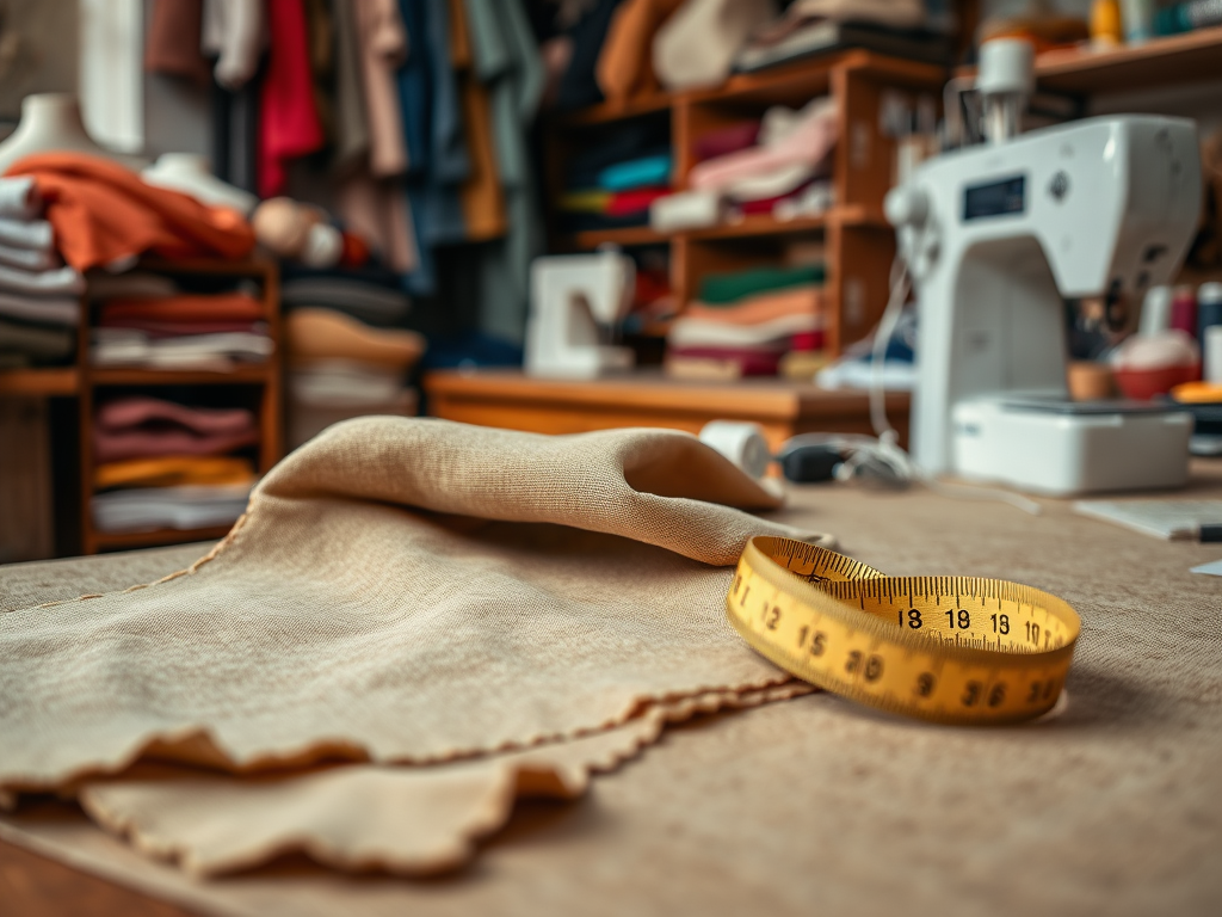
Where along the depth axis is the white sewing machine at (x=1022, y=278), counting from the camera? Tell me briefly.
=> The distance between the lens and the white sewing machine at (x=1022, y=278) is 152 cm.
